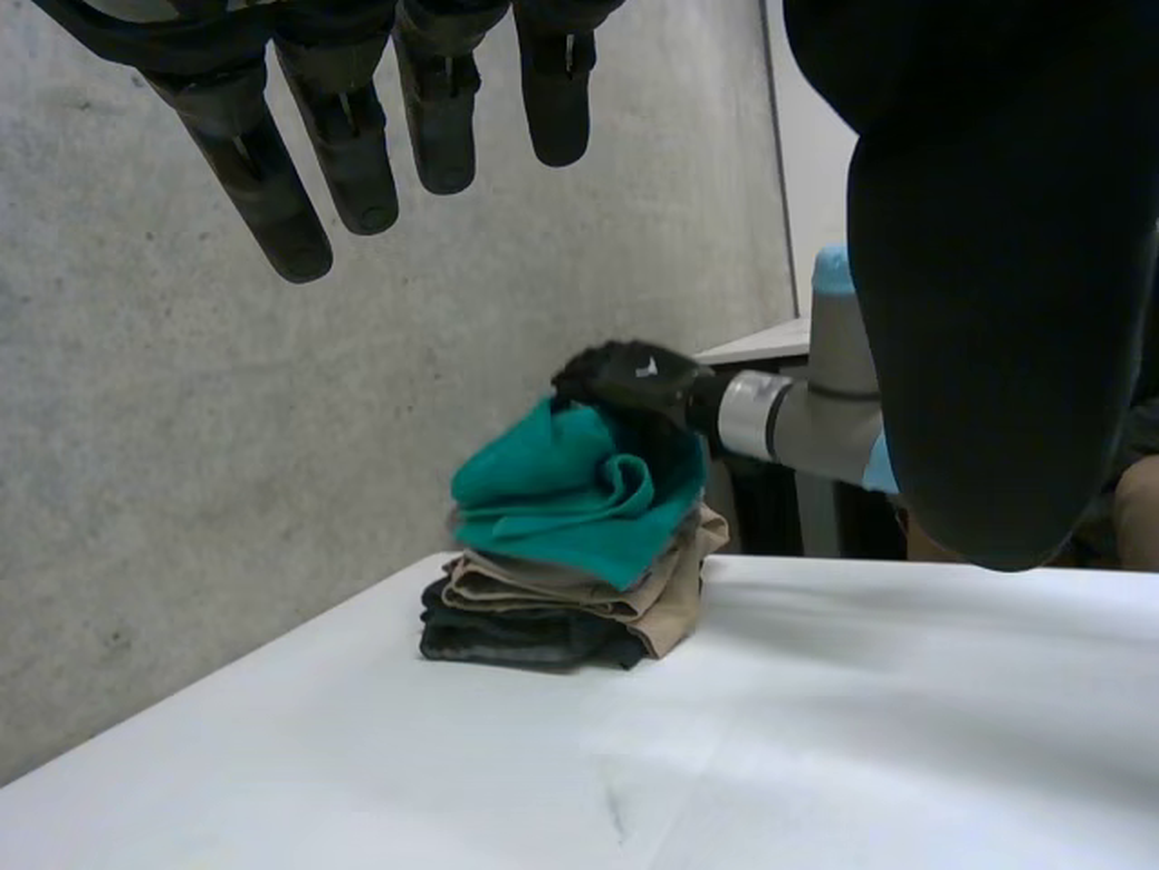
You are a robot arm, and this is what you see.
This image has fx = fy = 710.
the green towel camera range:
61 cm
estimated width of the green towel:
13 cm
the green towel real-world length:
19 cm
